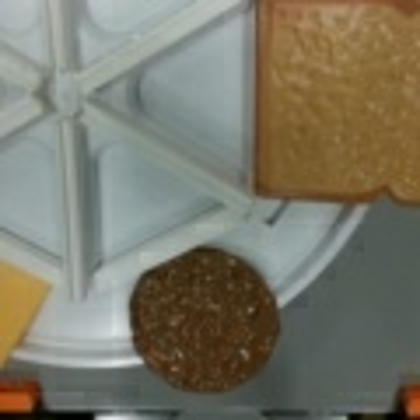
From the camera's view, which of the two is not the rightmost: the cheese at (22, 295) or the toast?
the cheese
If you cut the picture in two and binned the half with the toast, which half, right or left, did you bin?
right
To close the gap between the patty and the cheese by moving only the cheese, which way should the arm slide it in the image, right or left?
right
